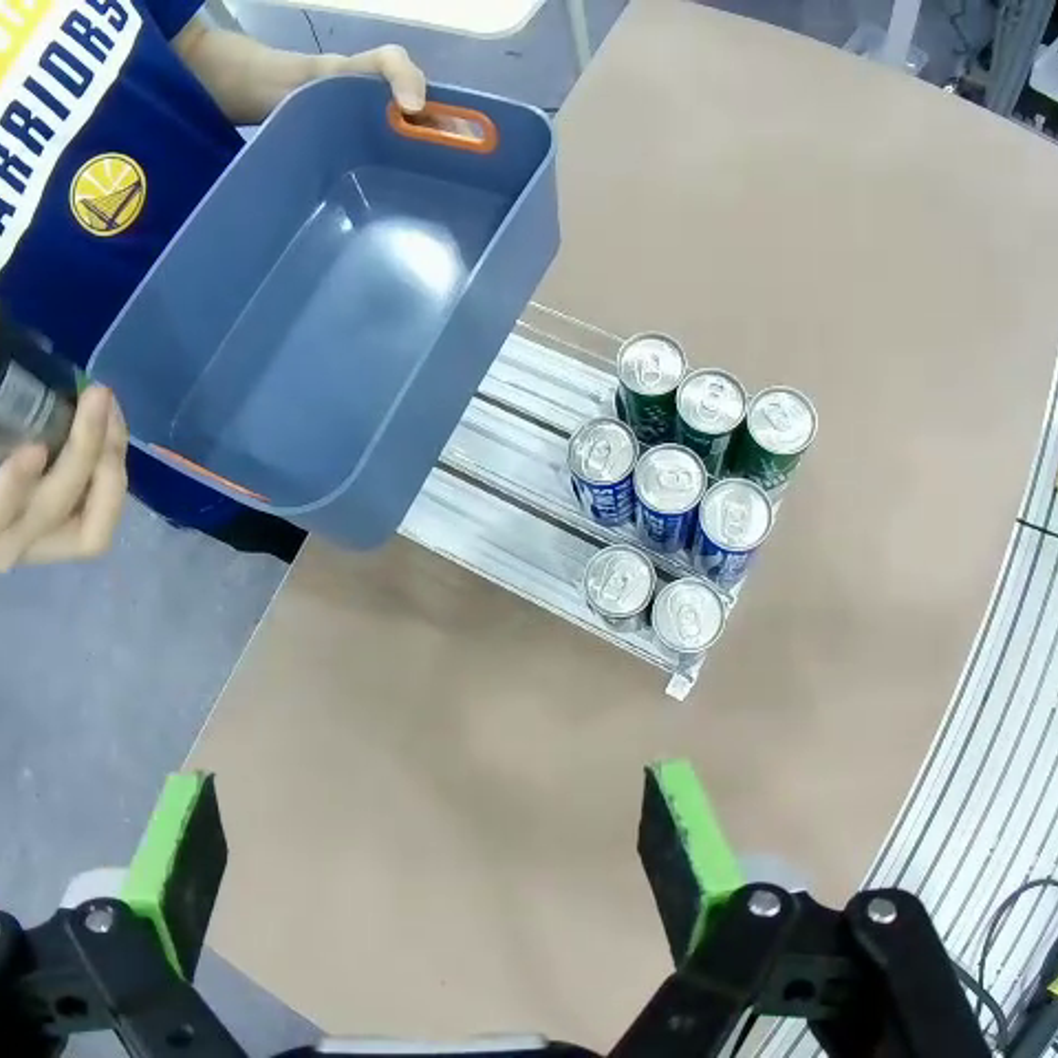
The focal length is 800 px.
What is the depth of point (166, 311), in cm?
47.4
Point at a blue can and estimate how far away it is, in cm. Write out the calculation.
Pixel: (602, 450)
Edges: (569, 470), (630, 474)
Apparent size = sqrt((630 - 569)^2 + (474 - 470)^2) = 61 px
Real size: about 4.4 cm
Distance = focal length * real size / apparent size = 800 * 4.4 / 61 = 57.7 cm
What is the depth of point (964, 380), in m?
0.623
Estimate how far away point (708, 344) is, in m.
0.695
